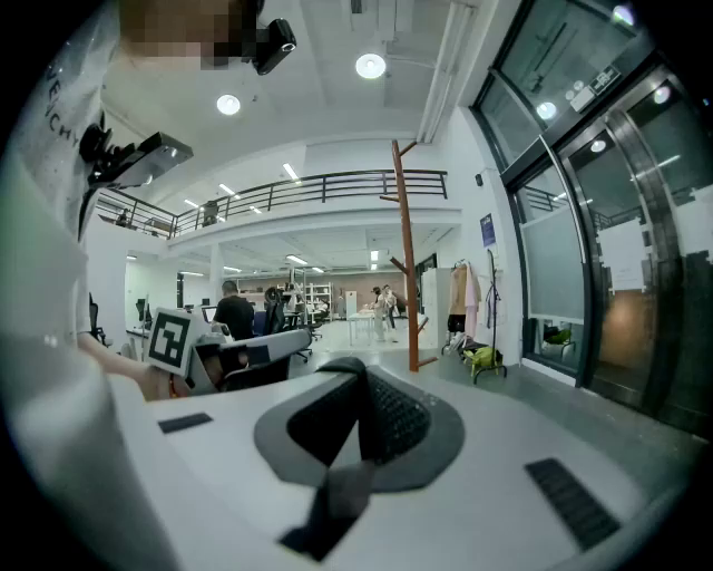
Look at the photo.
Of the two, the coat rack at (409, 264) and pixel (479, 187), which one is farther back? Pixel (479, 187).
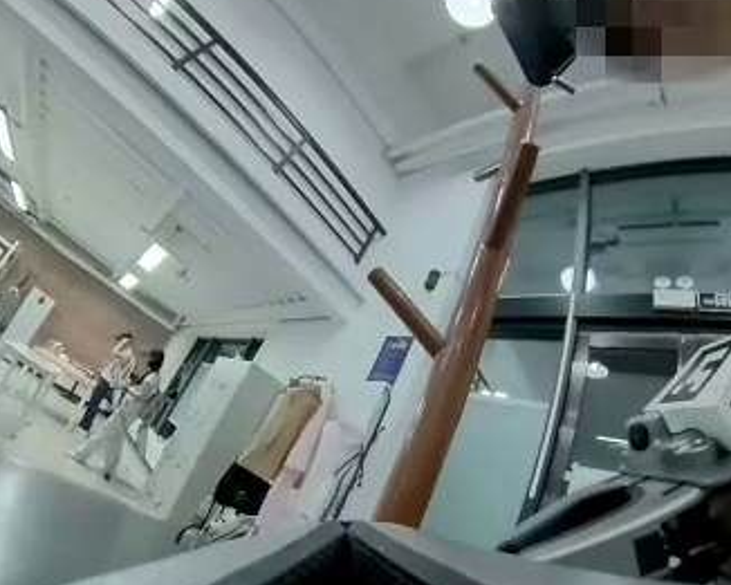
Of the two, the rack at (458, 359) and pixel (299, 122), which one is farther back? Pixel (299, 122).
